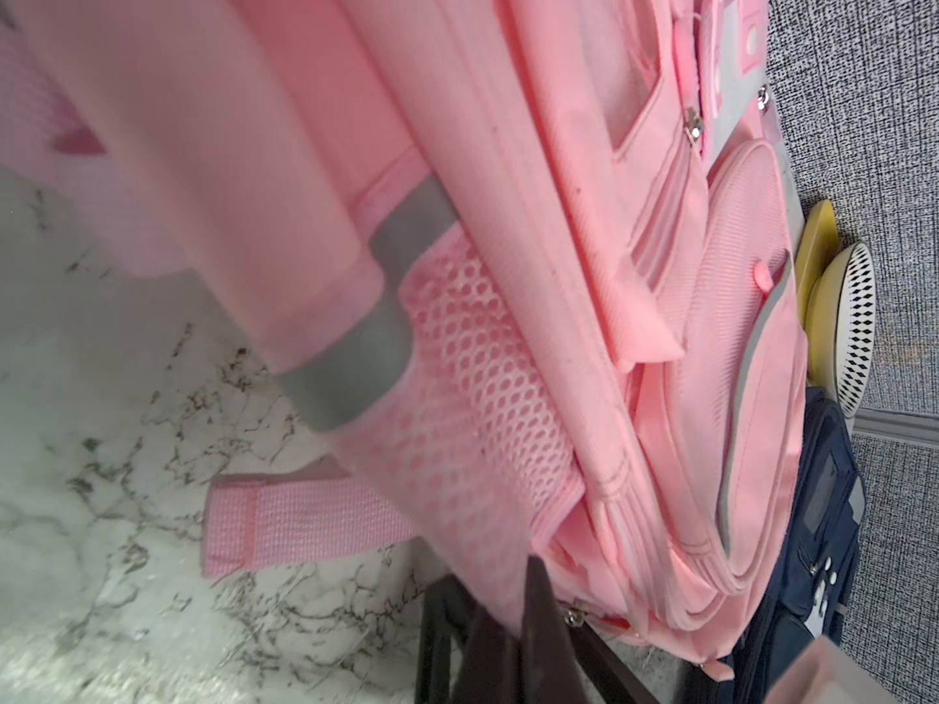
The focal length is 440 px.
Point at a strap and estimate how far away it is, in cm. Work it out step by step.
Position in the image: (306, 515)
Edges: (295, 473), (311, 560)
Apparent size = sqrt((311 - 295)^2 + (560 - 473)^2) = 88 px
Real size: about 2.8 cm
Distance = focal length * real size / apparent size = 440 * 2.8 / 88 = 14.0 cm
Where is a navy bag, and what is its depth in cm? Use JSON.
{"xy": [802, 608], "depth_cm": 44.6}
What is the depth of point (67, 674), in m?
0.11
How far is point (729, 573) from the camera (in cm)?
21.0
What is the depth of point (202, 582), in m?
0.13
